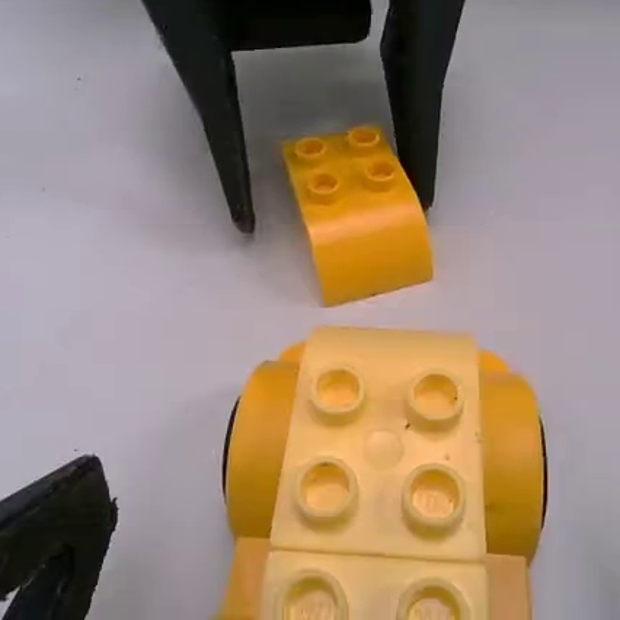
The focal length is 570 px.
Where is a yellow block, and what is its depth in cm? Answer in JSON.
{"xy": [357, 197], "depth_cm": 15.8}
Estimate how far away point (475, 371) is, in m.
0.102
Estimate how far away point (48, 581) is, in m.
0.082
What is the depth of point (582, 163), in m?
0.198
